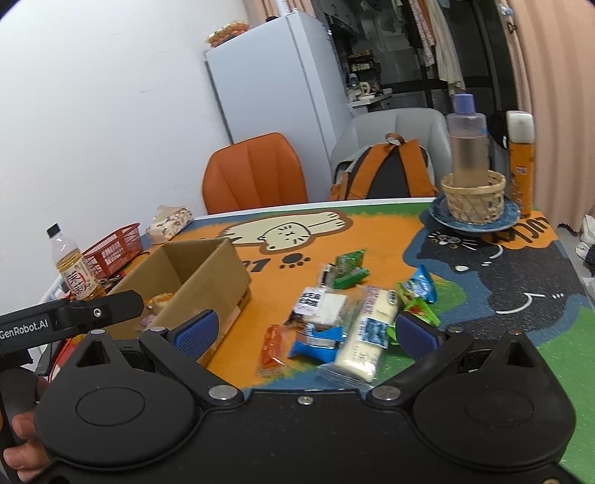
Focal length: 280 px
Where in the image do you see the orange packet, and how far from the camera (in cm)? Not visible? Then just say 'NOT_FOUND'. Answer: (272, 350), 28.3 centimetres
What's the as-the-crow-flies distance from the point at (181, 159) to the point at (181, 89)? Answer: 34.9 centimetres
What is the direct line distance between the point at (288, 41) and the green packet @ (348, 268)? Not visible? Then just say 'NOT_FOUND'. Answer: 110.4 centimetres
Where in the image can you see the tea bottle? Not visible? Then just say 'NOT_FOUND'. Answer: (74, 276)
